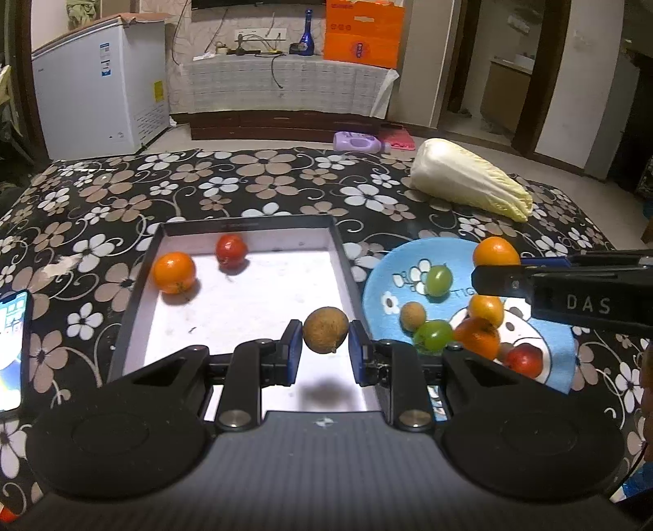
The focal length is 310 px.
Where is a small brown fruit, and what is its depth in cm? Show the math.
Pixel: (412, 315)
Opposite edges: (401, 327), (422, 304)
Apparent span = √((422 - 401)² + (327 - 304)²) = 31 px
Actual span ≈ 2.5 cm
Distance from the camera = focal length × actual span / apparent span = 310 × 2.5 / 31 = 25.0 cm
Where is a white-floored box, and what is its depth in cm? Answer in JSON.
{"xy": [244, 310], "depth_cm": 25.2}
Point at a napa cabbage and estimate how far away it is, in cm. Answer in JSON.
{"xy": [469, 179], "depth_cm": 38.3}
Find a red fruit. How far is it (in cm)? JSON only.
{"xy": [231, 251], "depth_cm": 27.0}
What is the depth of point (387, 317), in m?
0.247
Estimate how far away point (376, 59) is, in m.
1.395
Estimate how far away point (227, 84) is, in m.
1.451
